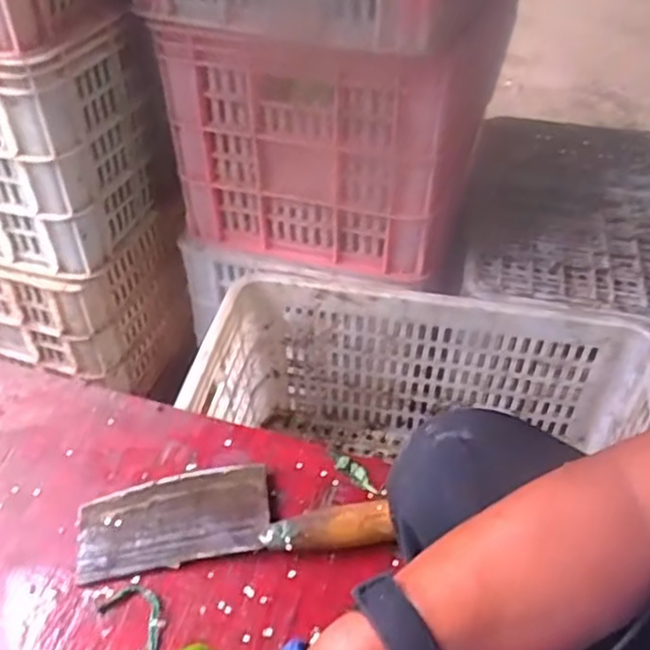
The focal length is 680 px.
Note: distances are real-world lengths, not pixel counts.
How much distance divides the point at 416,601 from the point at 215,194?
61.4 cm

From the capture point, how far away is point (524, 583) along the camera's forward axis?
33.2cm

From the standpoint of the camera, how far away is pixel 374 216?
2.654ft

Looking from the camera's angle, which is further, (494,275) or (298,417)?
(298,417)

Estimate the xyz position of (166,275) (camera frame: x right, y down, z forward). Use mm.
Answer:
(-244, -77, 1039)

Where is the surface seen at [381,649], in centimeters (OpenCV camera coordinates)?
(2.6, 14.9, 31.0)

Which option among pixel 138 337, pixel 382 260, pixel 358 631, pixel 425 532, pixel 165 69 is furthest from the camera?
pixel 138 337

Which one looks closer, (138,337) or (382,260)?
(382,260)

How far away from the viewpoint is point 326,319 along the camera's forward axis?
88.1cm

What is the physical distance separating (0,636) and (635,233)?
0.892 meters

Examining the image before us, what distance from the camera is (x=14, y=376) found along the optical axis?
65.1 cm

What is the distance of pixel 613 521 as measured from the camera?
335 mm

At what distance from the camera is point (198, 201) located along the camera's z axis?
84.7cm

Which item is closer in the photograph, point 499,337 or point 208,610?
point 208,610

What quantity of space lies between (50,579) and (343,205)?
499 mm

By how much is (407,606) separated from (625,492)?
12.3 centimetres

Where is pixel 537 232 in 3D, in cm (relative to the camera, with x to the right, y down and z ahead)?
(30.0, -13.0, 95.5)

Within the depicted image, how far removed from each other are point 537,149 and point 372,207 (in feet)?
1.452

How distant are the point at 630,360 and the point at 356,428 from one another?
390 millimetres

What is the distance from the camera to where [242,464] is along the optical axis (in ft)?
1.900

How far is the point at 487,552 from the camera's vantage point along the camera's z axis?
1.108ft

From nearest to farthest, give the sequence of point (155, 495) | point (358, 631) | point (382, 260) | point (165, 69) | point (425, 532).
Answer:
point (358, 631) < point (425, 532) < point (155, 495) < point (165, 69) < point (382, 260)

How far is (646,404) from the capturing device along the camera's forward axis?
0.779m
